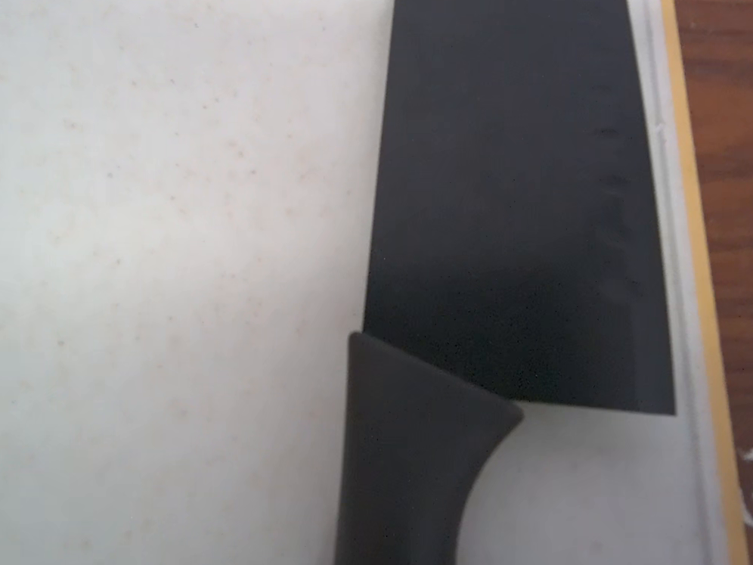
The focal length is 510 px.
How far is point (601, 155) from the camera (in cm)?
13.0
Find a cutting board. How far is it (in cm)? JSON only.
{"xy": [8, 103], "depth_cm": 13.1}
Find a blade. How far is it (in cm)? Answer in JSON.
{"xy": [518, 289], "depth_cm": 11.9}
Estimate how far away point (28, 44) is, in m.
0.136
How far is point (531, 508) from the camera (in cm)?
11.0
